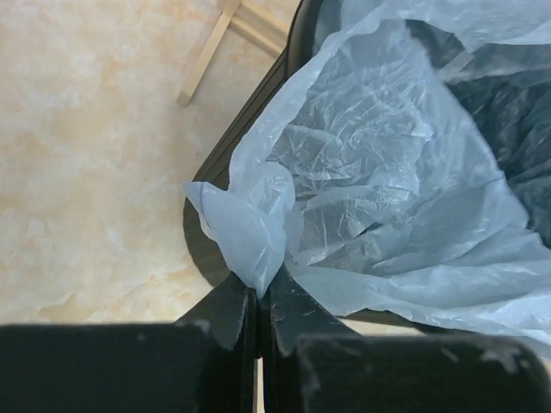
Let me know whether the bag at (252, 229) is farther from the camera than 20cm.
No
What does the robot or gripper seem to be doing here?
Handling a bin's plastic liner bag
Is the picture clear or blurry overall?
It is reasonably clear, though some fine detail looks a little soft.
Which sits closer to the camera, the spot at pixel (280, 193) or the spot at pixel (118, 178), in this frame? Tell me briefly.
The spot at pixel (280, 193), by the look of it.
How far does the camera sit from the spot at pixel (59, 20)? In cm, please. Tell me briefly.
Around 39.3cm.
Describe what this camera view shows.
A black gripper at the bottom of the view is pinching a bunched-up part of a thin, translucent pale plastic bag. The bag lines a dark bin standing on a cream and tan marbled surface. Part of a light tan, stick-like object is visible near the top.
